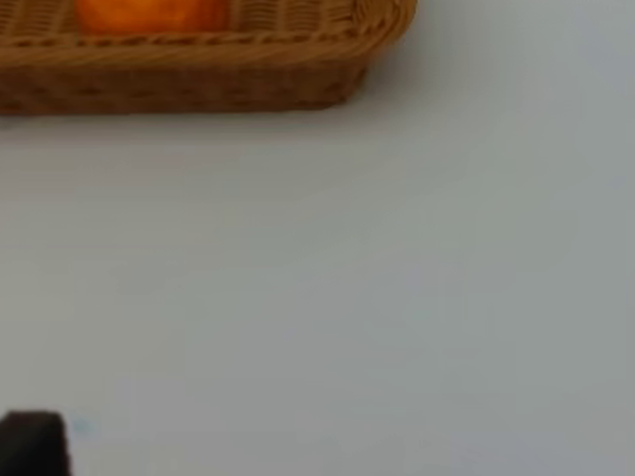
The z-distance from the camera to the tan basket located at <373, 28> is 0.483 m.
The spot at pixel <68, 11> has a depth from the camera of 0.604 m.
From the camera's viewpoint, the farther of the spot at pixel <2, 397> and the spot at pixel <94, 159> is the spot at pixel <94, 159>.
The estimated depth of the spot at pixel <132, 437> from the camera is 0.431 m.
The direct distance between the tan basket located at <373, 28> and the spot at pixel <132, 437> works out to 0.210 m.
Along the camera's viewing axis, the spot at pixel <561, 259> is 0.470 m out.
